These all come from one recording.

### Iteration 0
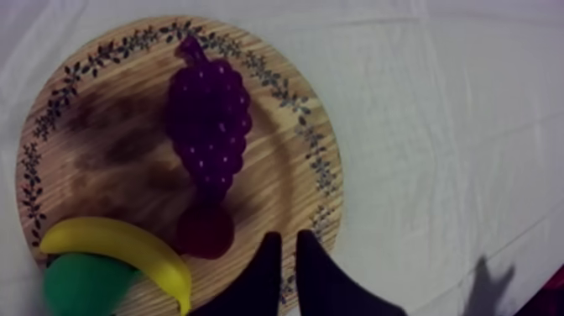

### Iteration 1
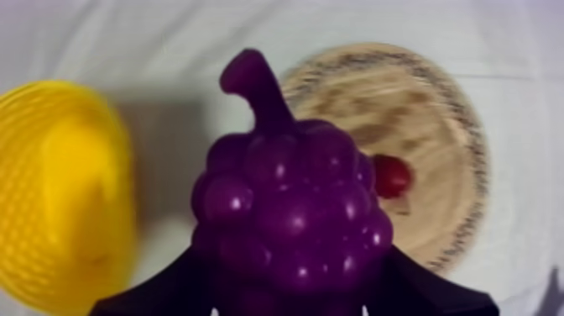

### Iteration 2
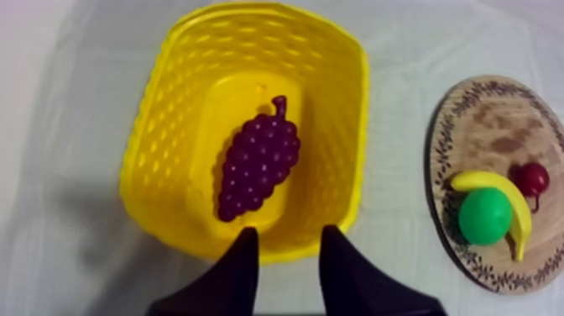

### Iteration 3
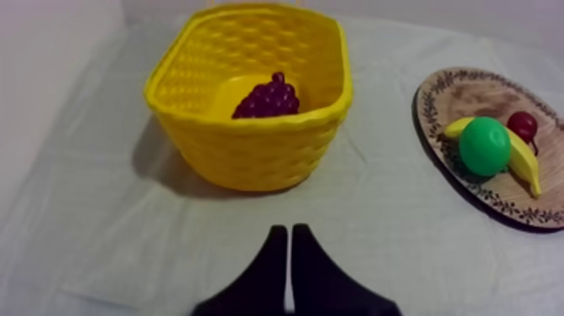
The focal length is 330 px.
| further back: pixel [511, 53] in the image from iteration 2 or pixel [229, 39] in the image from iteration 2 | Pixel [511, 53] in the image from iteration 2. |
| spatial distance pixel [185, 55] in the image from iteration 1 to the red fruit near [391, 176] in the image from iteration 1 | 0.301 meters. |
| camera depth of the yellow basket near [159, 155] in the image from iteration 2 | 0.289 meters. |
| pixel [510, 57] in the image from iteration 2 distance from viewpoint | 0.439 meters. |
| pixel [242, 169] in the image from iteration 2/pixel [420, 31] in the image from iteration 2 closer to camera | Pixel [242, 169] in the image from iteration 2. |
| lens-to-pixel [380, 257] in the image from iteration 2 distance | 0.349 meters. |
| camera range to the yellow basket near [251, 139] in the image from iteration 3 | 0.274 meters. |
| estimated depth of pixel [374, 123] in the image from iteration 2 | 0.391 meters. |
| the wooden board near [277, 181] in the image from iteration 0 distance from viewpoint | 0.304 meters. |
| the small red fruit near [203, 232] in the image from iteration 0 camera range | 0.285 meters. |
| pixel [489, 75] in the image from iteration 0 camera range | 0.387 meters. |
